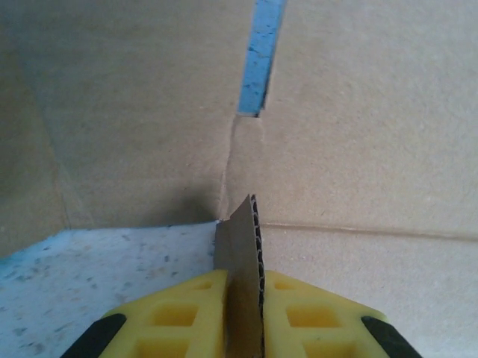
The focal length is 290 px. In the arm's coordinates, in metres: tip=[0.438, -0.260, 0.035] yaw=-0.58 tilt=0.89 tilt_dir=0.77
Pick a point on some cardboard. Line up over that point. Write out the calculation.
Cardboard: pixel (237, 251)
Spot straight below the gripper: (242, 285)
Offset right in the image ~ -0.003 m
Offset up in the image ~ 0.010 m
Image right, in the arm's axes = (cos(yaw), sin(yaw)) = (cos(-0.58), sin(-0.58)) = (0.836, -0.548)
Image up, in the arm's axes = (-sin(yaw), cos(yaw)) = (0.548, 0.836)
Move = offset right * image right + offset up * image up = -0.003 * (0.836, -0.548) + 0.010 * (0.548, 0.836) = (0.003, 0.010) m
Goal = tip + move = (0.438, -0.260) + (0.003, 0.010) = (0.441, -0.250) m
Distance to move = sqrt(0.003**2 + 0.010**2) = 0.010 m
Already lined up (within 0.02 m)? 0.010 < 0.02, so yes
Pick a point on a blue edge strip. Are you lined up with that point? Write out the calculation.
Blue edge strip: pixel (259, 65)
Spot straight below the gripper: (242, 285)
Offset right in the image ~ 0.011 m
Offset up in the image ~ 0.105 m
Image right, in the arm's axes = (cos(yaw), sin(yaw)) = (cos(-0.58), sin(-0.58)) = (0.836, -0.548)
Image up, in the arm's axes = (-sin(yaw), cos(yaw)) = (0.548, 0.836)
Move = offset right * image right + offset up * image up = 0.011 * (0.836, -0.548) + 0.105 * (0.548, 0.836) = (0.067, 0.082) m
Goal = tip + move = (0.438, -0.260) + (0.067, 0.082) = (0.505, -0.178) m
Distance to move = sqrt(0.067**2 + 0.082**2) = 0.106 m
Lined up (within 0.02 m)? 0.106 >= 0.02, so no
